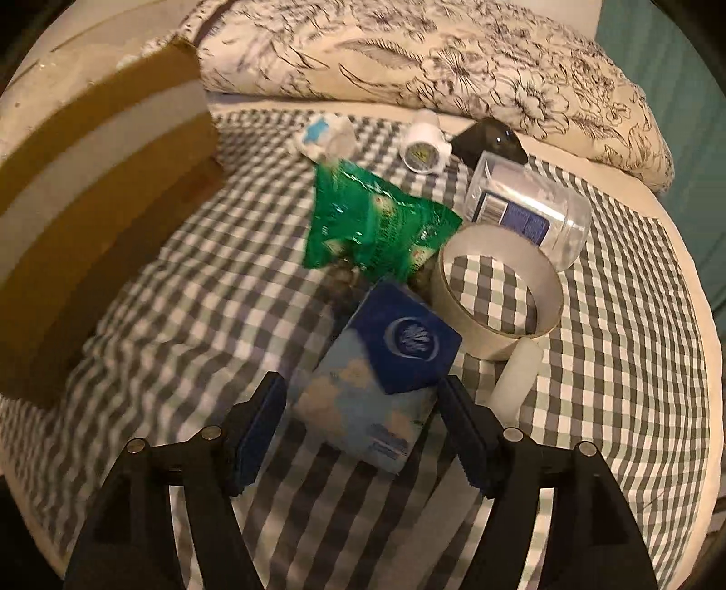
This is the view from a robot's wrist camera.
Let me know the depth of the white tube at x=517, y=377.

0.11 meters

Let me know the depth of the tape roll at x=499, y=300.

0.16 meters

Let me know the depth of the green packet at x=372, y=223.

0.15 meters

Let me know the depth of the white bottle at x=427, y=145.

0.21 meters

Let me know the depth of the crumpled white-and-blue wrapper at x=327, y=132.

0.21 meters

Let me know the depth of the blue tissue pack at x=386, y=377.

0.11 meters

